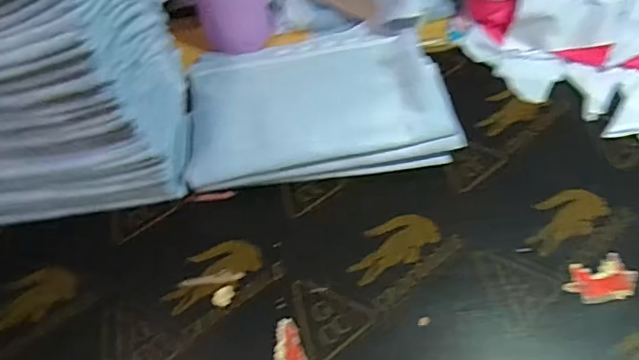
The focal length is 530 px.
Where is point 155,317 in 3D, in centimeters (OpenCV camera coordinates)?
(-16.7, 13.9, 53.7)

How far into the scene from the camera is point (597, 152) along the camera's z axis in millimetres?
648

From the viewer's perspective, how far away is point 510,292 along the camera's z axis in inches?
21.59

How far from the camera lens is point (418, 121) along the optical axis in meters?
0.609

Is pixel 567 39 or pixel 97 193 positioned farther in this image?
pixel 567 39

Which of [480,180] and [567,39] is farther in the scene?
[567,39]

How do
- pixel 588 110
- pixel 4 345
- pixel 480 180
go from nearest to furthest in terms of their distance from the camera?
pixel 4 345 → pixel 480 180 → pixel 588 110

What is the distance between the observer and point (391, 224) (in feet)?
1.952

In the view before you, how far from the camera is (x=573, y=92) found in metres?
0.695

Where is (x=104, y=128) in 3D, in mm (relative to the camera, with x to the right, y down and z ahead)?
(-199, -48, 490)

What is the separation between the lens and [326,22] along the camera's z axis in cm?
73.1

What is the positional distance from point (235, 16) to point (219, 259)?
0.307 meters

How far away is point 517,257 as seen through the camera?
57.0 centimetres

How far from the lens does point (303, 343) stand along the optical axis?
20.70 inches

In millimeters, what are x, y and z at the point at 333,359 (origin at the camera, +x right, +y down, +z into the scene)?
(14, 176, 517)

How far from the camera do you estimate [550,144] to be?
0.645 meters

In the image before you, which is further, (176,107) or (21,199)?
(176,107)

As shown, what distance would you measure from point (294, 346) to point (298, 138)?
23.4cm

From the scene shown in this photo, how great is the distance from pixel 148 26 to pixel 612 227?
539mm

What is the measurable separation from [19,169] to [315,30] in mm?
407

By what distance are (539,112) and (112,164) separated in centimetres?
52.1

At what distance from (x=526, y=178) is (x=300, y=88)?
0.290 meters

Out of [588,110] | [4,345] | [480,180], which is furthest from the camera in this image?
[588,110]
